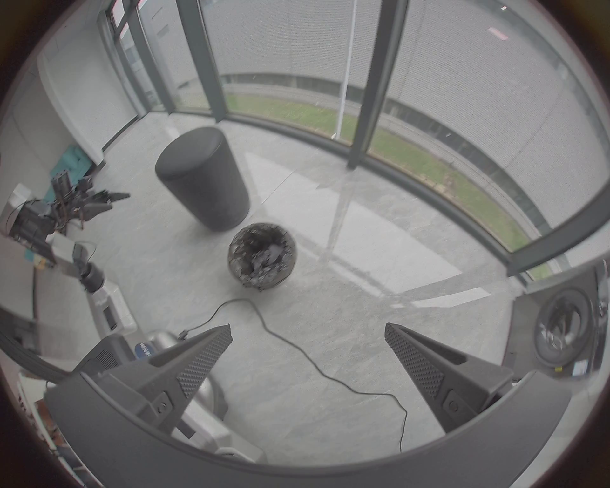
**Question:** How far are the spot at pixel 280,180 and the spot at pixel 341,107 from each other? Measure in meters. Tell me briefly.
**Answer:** Somewhere around 0.598 m.

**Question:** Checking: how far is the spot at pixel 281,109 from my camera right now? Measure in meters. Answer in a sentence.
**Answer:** That's 1.012 m.

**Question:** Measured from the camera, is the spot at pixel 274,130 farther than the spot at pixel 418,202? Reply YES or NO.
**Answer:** YES

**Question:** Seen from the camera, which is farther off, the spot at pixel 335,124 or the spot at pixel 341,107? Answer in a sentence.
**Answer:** I'd go with the spot at pixel 335,124.

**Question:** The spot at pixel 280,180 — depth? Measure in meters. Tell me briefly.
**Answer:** Somewhere near 1.013 m.

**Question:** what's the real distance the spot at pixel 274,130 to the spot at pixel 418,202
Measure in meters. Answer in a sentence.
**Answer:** The distance is about 1.235 m.

